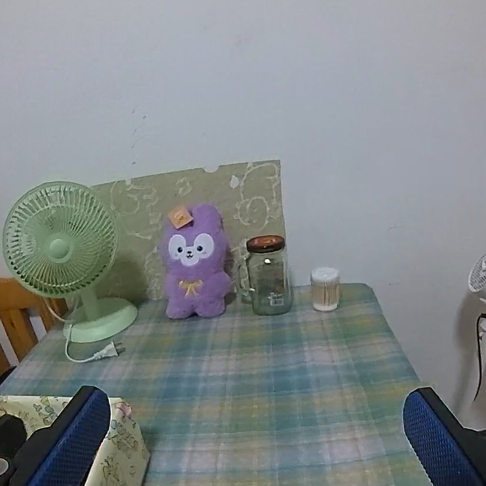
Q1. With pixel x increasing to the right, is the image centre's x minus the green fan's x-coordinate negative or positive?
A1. Positive

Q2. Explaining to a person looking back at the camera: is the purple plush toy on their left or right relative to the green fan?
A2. Left

